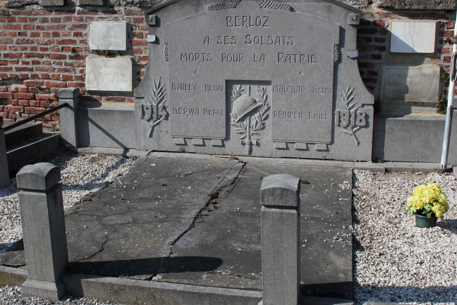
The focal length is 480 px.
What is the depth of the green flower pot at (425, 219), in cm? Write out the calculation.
Edge pixels: (415, 220), (436, 222)
Actual size ≈ 18.9 cm
Size in pixels = √((436 − 415)² + (222 − 220)²) = 21 px
Distance = focal length × actual size ÷ size in pixels = 480 × 18.9 ÷ 21 = 432.0 cm
